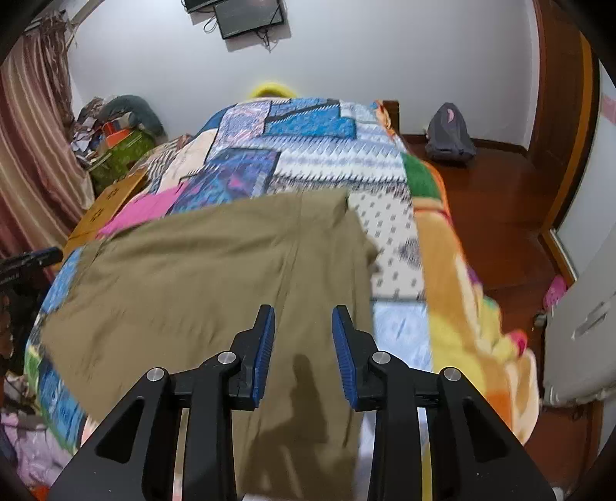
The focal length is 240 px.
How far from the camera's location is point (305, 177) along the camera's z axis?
0.38 meters

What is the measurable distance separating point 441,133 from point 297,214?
1424 mm

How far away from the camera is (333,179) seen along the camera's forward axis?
1.229ft

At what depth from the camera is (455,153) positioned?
3.619ft

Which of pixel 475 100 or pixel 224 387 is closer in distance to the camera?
pixel 224 387

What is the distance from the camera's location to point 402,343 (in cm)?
19.0

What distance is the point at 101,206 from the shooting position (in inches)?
28.35

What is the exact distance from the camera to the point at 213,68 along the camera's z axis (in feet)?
3.70

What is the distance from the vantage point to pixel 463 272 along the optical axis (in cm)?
23.4

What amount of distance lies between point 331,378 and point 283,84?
1.61 metres

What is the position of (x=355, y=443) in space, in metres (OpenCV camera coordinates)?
(0.039, 0.134, 0.128)

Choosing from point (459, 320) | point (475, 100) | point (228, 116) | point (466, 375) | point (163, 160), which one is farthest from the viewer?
point (475, 100)

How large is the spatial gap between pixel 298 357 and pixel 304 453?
75 mm

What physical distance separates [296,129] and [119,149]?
149.7 centimetres

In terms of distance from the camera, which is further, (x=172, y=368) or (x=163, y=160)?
(x=163, y=160)

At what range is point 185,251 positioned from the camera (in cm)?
24.5

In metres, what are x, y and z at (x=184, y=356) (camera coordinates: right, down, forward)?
(-0.091, 0.078, 0.158)
